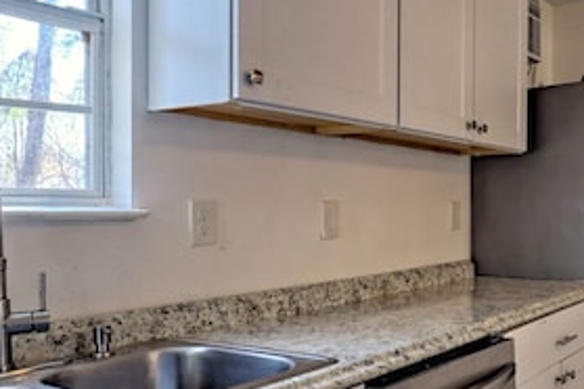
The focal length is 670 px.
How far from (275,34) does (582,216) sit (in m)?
1.52

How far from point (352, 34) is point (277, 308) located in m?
0.76

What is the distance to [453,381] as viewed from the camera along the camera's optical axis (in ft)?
4.66

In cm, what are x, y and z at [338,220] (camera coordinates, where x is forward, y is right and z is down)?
(215, 15, 9)

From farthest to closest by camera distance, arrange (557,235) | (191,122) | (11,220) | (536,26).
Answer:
(536,26) → (557,235) → (191,122) → (11,220)

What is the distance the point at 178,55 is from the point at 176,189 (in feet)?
1.06

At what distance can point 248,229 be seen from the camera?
1.87 metres

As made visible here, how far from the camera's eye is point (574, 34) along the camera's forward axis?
342cm

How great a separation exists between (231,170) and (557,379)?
1190 millimetres

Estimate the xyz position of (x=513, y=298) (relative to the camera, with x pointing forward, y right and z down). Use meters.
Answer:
(2.03, 0.71, 0.33)

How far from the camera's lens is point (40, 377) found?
1.31 metres

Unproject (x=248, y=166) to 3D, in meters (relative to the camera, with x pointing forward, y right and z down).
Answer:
(1.89, -0.11, -0.07)

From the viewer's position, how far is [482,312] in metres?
1.77

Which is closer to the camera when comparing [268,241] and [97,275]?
[97,275]

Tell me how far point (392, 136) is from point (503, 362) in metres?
0.88

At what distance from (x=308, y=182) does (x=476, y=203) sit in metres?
1.06

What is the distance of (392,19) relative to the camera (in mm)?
1885

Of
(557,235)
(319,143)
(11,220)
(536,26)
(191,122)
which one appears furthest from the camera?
(536,26)

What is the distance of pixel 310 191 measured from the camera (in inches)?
81.2

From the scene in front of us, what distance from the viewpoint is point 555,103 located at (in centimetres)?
255

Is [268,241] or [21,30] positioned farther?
[268,241]

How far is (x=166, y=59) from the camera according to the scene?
164 centimetres

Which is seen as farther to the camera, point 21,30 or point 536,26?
point 536,26
